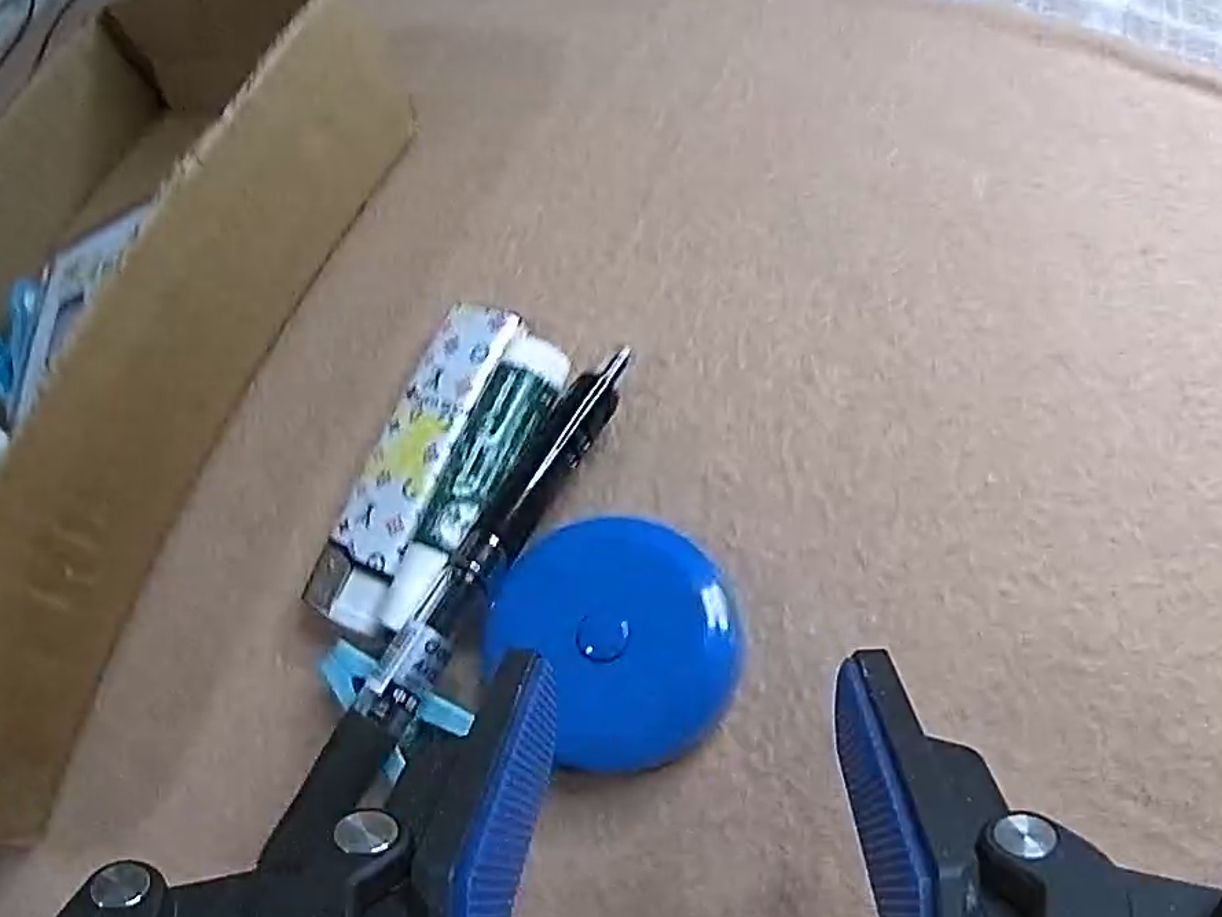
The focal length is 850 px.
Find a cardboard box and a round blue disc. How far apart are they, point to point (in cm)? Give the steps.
Cardboard box: at (264, 142), depth ≈ 18.4 cm
Round blue disc: at (631, 619), depth ≈ 15.5 cm
Offset across the image ≈ 14.6 cm
Depth offset = 18.4 - 15.5 = 2.9 cm
Straight-line distance = √(offset across the image² + depth offset²) = √(14.6² + 2.9²) = 14.9 cm
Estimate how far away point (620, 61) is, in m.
0.246
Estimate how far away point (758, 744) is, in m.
0.154
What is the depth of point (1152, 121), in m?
0.202
